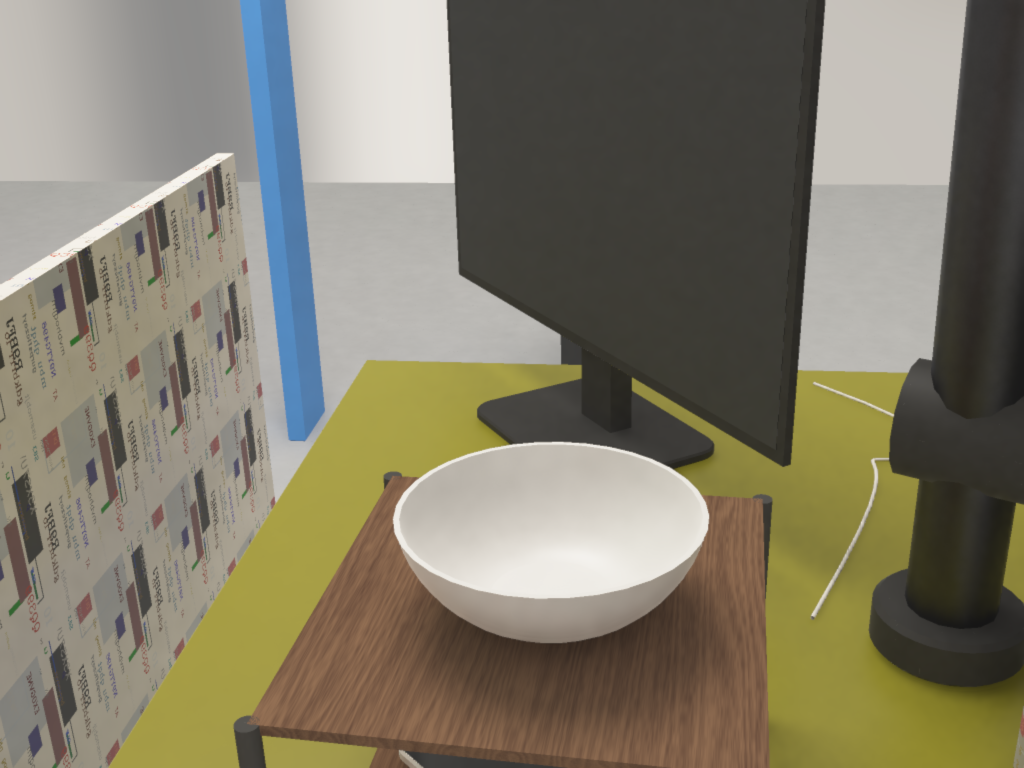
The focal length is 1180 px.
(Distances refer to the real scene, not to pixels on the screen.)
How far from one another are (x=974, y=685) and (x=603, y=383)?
47.4 cm

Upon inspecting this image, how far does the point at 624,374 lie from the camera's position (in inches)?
45.75

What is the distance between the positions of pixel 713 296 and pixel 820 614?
0.264m

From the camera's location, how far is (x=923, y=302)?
3630 mm

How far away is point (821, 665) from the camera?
0.841 m

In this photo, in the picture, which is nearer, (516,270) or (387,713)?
(387,713)

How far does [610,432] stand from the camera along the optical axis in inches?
46.40

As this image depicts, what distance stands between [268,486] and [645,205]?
27.10 inches

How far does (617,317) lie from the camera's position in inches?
43.34

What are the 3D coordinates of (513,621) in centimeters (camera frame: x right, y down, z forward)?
(0.1, 11.1, 55.1)

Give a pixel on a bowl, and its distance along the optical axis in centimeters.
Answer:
(551, 537), 67.2 centimeters

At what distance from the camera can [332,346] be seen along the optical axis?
11.201 feet

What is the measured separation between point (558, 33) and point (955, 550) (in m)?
0.584

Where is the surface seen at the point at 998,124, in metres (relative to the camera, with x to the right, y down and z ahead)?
(0.277, -0.148, 0.671)

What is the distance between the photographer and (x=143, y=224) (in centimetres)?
110.9

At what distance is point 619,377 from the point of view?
116.0cm

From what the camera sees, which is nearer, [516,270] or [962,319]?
[962,319]

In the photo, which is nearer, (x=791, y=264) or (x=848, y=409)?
(x=791, y=264)
